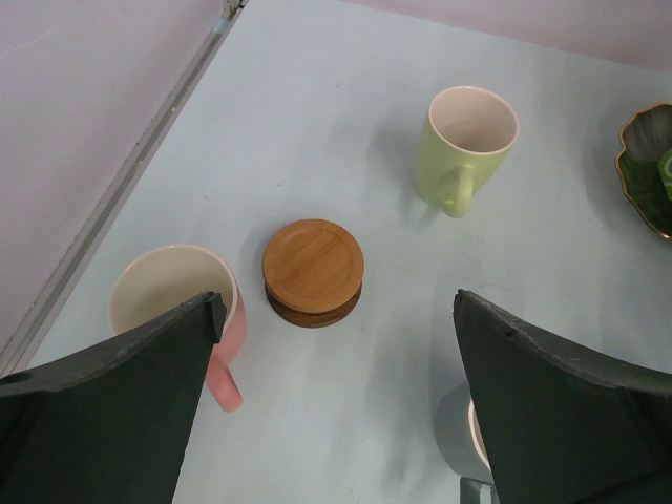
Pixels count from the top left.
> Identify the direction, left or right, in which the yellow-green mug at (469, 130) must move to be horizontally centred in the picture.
Left.
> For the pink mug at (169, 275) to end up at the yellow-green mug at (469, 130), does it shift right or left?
Right.
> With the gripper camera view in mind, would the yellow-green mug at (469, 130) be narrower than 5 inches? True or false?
True.
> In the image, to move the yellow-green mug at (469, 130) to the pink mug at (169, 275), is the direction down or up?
Down.
